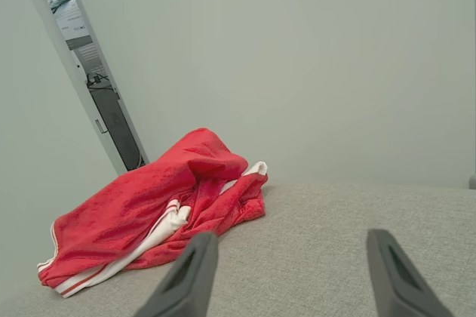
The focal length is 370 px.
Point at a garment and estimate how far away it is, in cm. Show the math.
Location: (189, 193)
Endpoints: (38, 267), (247, 163)
Size in the image = sqrt((247 - 38)**2 + (267 - 163)**2) = 233 px
Physical size ~ 27.5 cm
Distance from the camera = focal length * physical size / size in the image = 370 * 27.5 / 233 = 43.7 cm
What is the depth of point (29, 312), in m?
0.404
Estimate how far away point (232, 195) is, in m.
0.439
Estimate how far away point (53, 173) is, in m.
0.833
